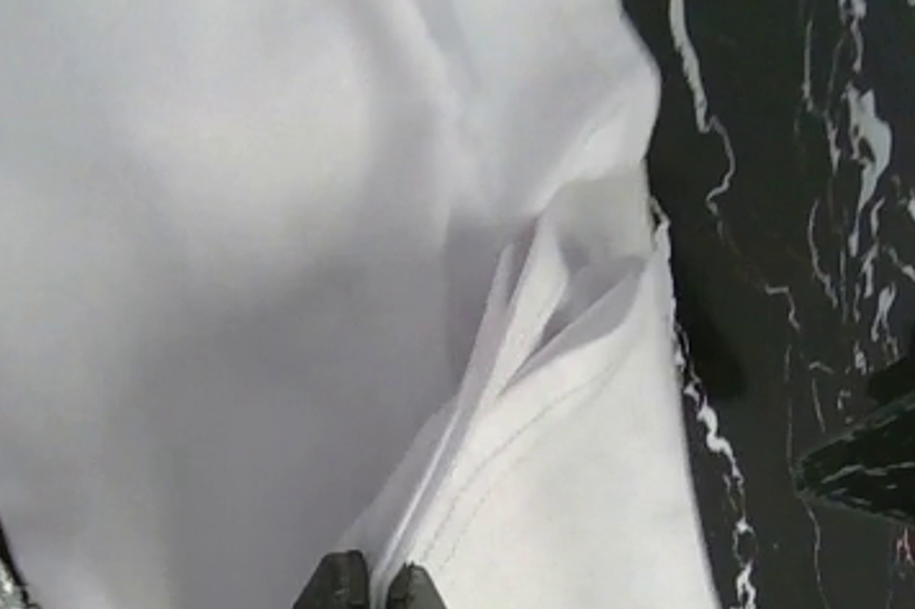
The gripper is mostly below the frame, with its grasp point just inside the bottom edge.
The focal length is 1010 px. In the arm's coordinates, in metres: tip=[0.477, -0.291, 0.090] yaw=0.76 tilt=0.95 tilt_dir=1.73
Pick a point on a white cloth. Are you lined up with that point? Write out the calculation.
White cloth: pixel (191, 119)
Spot straight below the gripper: (170, 514)
Gap right in the image ~ 0.005 m
Gap up in the image ~ 0.078 m
Image right, in the arm's axes = (cos(yaw), sin(yaw)) = (cos(0.76), sin(0.76)) = (0.725, 0.689)
Image up, in the arm's axes = (-sin(yaw), cos(yaw)) = (-0.689, 0.725)
Move = gap right * image right + gap up * image up = 0.005 * (0.725, 0.689) + 0.078 * (-0.689, 0.725) = (-0.050, 0.060) m
Target = tip + move = (0.477, -0.291) + (-0.050, 0.060) = (0.427, -0.231) m
Distance to move = sqrt((-0.050)**2 + 0.060**2) = 0.078 m
Lined up (within 0.02 m)? 0.078 >= 0.02, so no
